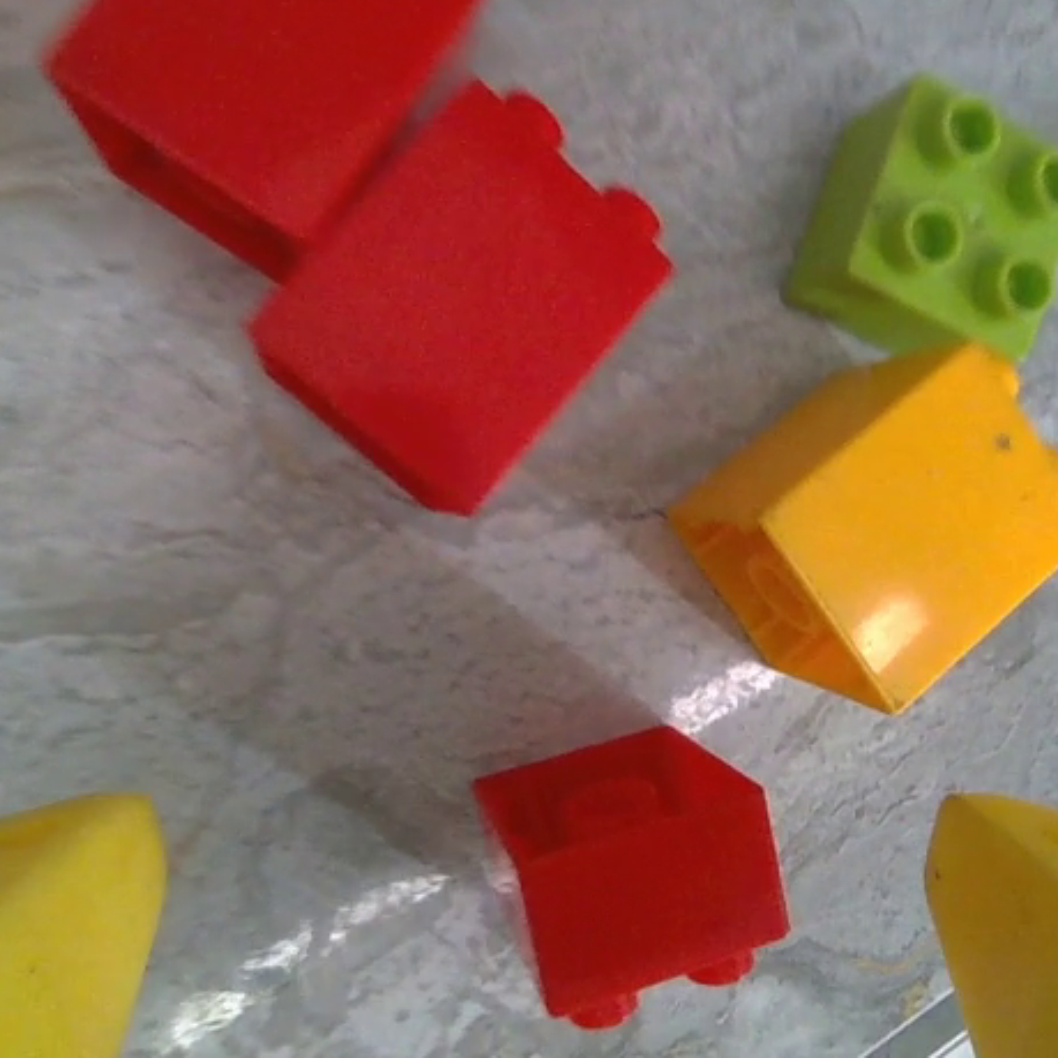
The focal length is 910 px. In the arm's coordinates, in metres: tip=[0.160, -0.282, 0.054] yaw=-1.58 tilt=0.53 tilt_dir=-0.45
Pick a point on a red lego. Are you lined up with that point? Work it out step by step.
Red lego: at (637, 840)
Spot straight below the gripper: (478, 755)
Error right in the picture ≈ 0.014 m
Error up in the picture ≈ -0.004 m
Picture right, in the arm's axes = (cos(yaw), sin(yaw)) = (cos(-1.58), sin(-1.58)) = (-0.009, -1.000)
Picture up, in the arm's axes = (-sin(yaw), cos(yaw)) = (1.000, -0.009)
Move = error right · picture right + error up · picture up = 0.014 · (-0.009, -1.000) + (-0.004) · (1.000, -0.009) = (-0.004, -0.014) m
New position = tip + move = (0.160, -0.282) + (-0.004, -0.014) = (0.156, -0.296) m
Length of the move = √((-0.004)² + (-0.014)²) = 0.015 m
Lined up (within 0.02 m)? 0.015 < 0.02, so yes
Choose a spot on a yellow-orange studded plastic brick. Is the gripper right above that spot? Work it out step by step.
Yellow-orange studded plastic brick: at (893, 517)
Spot straight below the gripper: (478, 755)
Error right in the picture ≈ 0.047 m
Error up in the picture ≈ 0.033 m
Picture right, in the arm's axes = (cos(yaw), sin(yaw)) = (cos(-1.58), sin(-1.58)) = (-0.009, -1.000)
Picture up, in the arm's axes = (-sin(yaw), cos(yaw)) = (1.000, -0.009)
Move = error right · picture right + error up · picture up = 0.047 · (-0.009, -1.000) + 0.033 · (1.000, -0.009) = (0.033, -0.047) m
New position = tip + move = (0.160, -0.282) + (0.033, -0.047) = (0.193, -0.329) m
Length of the move = √(0.033² + (-0.047)²) = 0.057 m
Lined up (within 0.02 m)? 0.057 ≥ 0.02, so no
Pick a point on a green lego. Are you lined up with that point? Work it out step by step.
Green lego: at (943, 217)
Spot straight below the gripper: (478, 755)
Error right in the picture ≈ 0.060 m
Error up in the picture ≈ 0.075 m
Picture right, in the arm's axes = (cos(yaw), sin(yaw)) = (cos(-1.58), sin(-1.58)) = (-0.009, -1.000)
Picture up, in the arm's axes = (-sin(yaw), cos(yaw)) = (1.000, -0.009)
Move = error right · picture right + error up · picture up = 0.060 · (-0.009, -1.000) + 0.075 · (1.000, -0.009) = (0.074, -0.061) m
New position = tip + move = (0.160, -0.282) + (0.074, -0.061) = (0.234, -0.343) m
Length of the move = √(0.074² + (-0.061)²) = 0.096 m
Lined up (within 0.02 m)? 0.096 ≥ 0.02, so no
